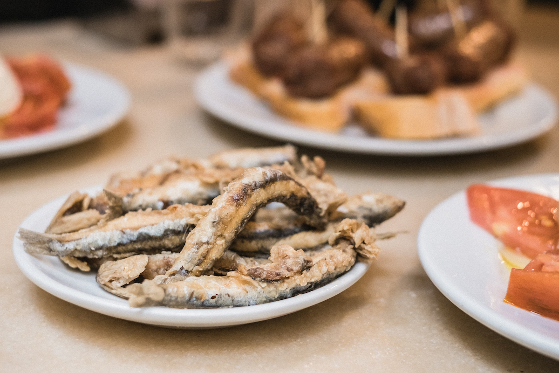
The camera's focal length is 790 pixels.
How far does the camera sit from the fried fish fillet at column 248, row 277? Approx. 14.3 inches.
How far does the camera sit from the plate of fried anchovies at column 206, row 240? Approx. 14.3 inches.
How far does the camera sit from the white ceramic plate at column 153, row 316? Approx. 13.6 inches.
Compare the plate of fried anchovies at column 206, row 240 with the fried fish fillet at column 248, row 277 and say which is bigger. The plate of fried anchovies.
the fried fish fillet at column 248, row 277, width Approx. 0.7 inches.
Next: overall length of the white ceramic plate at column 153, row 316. Approx. 5.9 inches.
